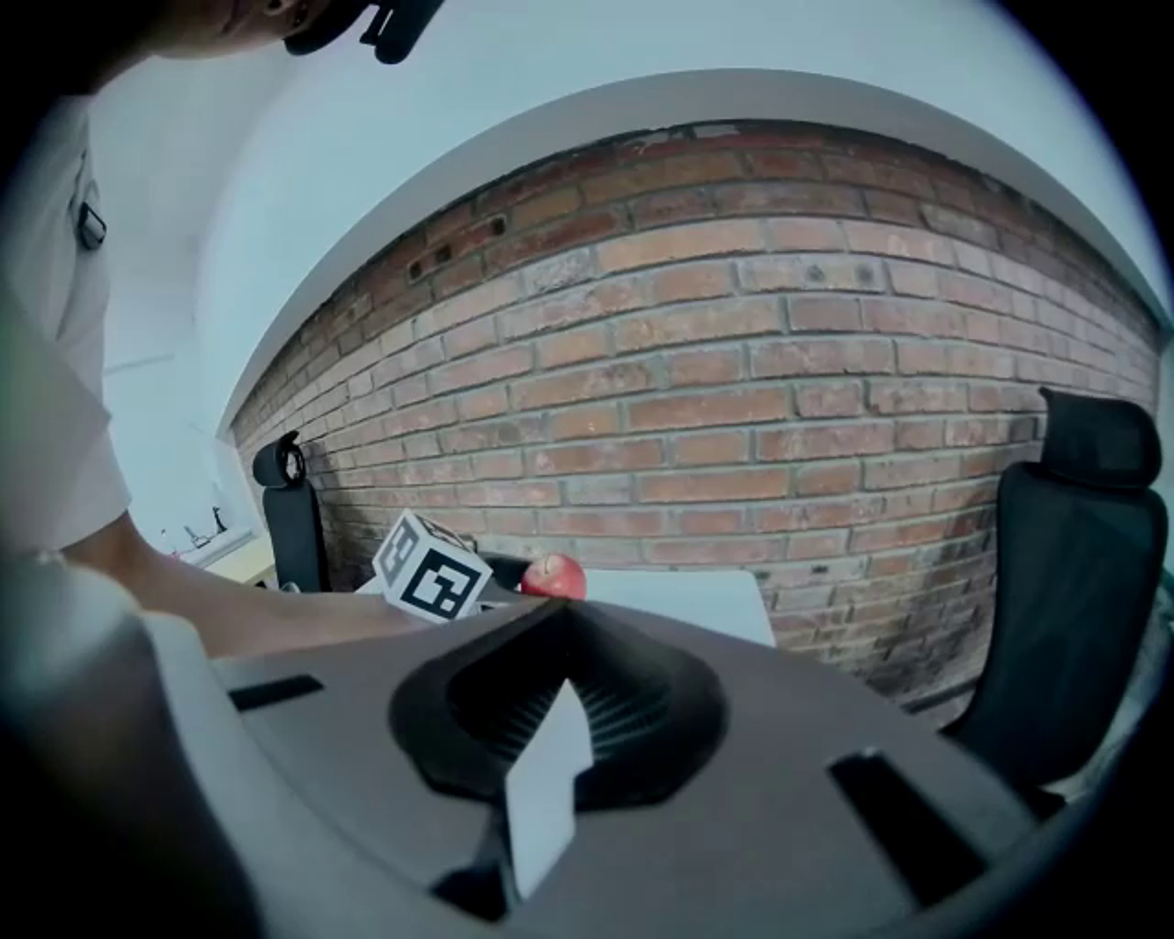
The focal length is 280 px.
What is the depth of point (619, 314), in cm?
35.1
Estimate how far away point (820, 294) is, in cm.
26.5
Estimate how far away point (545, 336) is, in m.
0.388
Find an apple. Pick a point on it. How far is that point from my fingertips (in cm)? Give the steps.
Where the fingertips would meet: pixel (569, 598), depth ≈ 10.7 cm
Apple: pixel (554, 578), depth ≈ 29.6 cm
Ahead = object depth - fingertip depth = 29.6 - 10.7 = 18.9 cm
Right of the fingertips ≈ -2.8 cm
Down from the fingertips ≈ 7.0 cm
Straight-line distance = sqrt(ahead^2 + right^2 + down^2) = sqrt(18.9^2 + (-2.8)^2 + 7.0^2) = 20.3 cm
